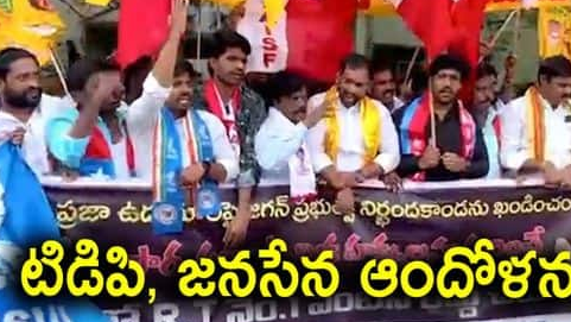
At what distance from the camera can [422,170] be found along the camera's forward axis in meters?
4.73

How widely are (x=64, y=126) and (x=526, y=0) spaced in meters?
2.92

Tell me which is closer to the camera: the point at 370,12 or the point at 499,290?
the point at 499,290

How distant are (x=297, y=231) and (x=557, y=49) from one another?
285 cm

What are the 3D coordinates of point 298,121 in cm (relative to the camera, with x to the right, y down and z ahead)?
(6, -19, 463)

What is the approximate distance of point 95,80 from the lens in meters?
4.09

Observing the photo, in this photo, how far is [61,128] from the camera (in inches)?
159

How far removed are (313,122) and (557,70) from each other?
4.73ft

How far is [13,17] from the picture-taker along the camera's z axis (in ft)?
14.9

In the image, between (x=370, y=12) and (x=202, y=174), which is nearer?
(x=202, y=174)

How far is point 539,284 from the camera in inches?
191

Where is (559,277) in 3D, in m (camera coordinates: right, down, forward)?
(1.42, 0.60, 4.88)

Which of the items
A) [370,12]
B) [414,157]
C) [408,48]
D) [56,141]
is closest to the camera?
[56,141]

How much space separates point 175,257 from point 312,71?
1557mm

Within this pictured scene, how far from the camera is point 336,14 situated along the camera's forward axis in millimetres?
5423

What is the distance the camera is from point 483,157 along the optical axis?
4.88 m

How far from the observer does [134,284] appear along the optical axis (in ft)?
13.4

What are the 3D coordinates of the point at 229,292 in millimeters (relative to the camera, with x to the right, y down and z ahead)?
(-248, 588, 4269)

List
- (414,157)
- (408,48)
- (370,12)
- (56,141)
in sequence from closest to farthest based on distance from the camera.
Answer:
1. (56,141)
2. (414,157)
3. (370,12)
4. (408,48)

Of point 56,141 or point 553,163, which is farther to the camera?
point 553,163

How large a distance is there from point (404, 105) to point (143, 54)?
5.43 ft

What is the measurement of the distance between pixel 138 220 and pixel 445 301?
63.5 inches

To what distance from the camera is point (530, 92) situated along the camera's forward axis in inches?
199
